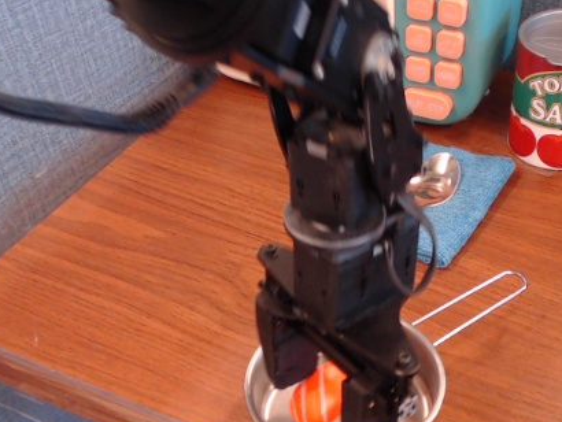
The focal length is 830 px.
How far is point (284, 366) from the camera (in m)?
0.397
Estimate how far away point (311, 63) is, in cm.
24.4
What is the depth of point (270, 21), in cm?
20.3
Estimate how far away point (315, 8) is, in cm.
24.4
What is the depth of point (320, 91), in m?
0.248
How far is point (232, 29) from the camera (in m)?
0.207
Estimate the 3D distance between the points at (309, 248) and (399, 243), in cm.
4.3
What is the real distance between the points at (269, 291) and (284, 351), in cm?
3.2
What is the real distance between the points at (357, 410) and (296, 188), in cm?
9.5
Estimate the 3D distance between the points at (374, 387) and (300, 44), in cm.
14.5
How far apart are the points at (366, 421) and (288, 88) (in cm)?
14.4
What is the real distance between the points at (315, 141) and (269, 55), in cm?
6.6
